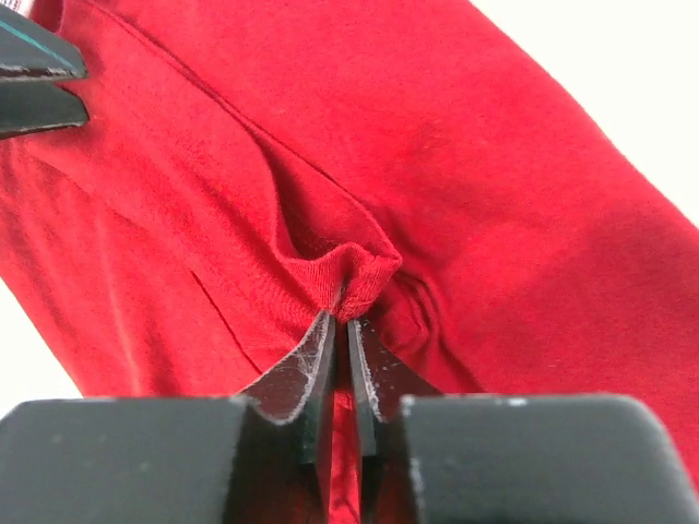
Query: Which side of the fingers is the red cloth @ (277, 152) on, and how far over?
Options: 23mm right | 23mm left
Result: 23mm left
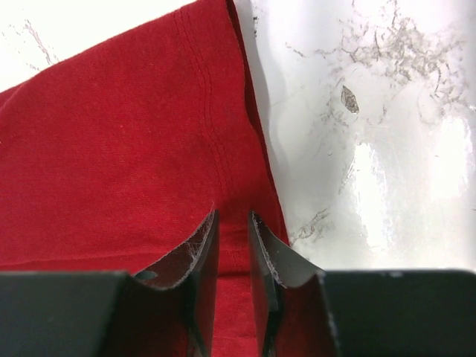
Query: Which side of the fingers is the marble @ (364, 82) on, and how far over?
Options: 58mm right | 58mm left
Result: 58mm right
